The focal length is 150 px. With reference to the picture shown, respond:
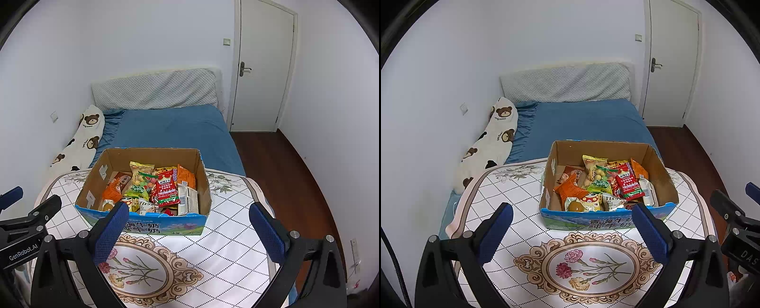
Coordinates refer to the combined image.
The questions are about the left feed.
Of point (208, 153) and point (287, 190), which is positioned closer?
point (208, 153)

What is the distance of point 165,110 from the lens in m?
1.536

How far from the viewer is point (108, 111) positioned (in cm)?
152.1

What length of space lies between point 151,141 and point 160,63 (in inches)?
36.33

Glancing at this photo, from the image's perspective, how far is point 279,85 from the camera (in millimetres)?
1474

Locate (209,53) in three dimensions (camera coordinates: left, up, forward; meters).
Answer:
(-0.231, 1.154, 1.264)

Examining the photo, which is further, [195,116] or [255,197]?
[195,116]

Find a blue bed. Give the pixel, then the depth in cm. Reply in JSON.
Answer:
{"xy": [173, 128], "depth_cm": 128.9}

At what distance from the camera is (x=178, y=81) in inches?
56.28

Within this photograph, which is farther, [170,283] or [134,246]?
[134,246]

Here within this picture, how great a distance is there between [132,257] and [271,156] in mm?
1816

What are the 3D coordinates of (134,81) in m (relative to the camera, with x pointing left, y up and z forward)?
(0.598, 0.882, 1.397)

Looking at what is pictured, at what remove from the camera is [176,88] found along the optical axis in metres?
1.477

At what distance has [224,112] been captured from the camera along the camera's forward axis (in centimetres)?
177.7

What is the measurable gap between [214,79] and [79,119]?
5.066 ft

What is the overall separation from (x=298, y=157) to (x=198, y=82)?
1635 mm

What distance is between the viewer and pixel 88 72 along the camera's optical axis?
123.2 cm

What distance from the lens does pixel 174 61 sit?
131.9 cm
